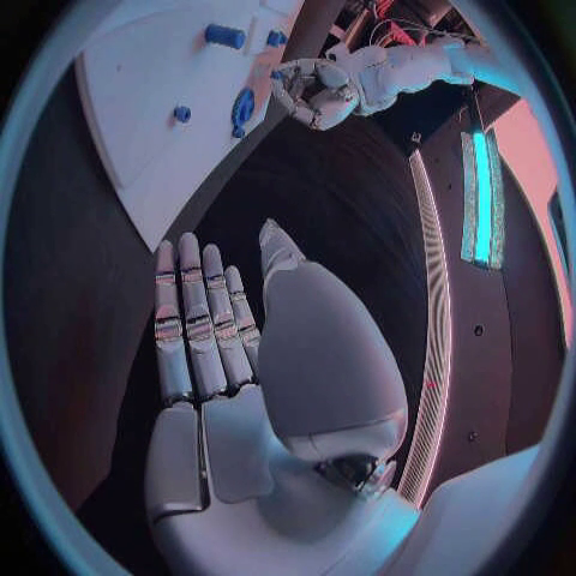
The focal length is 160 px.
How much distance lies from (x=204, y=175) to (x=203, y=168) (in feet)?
0.054

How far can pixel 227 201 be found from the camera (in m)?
0.368

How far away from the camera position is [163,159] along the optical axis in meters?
0.129

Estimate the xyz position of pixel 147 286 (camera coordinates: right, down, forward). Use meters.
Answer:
(-0.230, -0.002, 0.213)

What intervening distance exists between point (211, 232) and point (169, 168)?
7.58 inches

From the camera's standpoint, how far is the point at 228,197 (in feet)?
1.215

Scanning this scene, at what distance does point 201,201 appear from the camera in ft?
0.953

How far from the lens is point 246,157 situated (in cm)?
41.8

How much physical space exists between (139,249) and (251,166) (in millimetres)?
364

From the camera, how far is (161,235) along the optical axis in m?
0.197

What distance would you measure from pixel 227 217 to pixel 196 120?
22.2 centimetres

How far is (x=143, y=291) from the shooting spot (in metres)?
0.207

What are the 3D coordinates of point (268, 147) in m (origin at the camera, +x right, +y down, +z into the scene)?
(-0.054, -0.375, 0.461)

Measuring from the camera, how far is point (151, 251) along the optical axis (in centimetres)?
19.0

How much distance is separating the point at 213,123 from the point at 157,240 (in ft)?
0.534

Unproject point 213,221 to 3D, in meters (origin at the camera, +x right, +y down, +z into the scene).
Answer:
(-0.166, -0.123, 0.344)

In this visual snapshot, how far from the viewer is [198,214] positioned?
1.012 ft
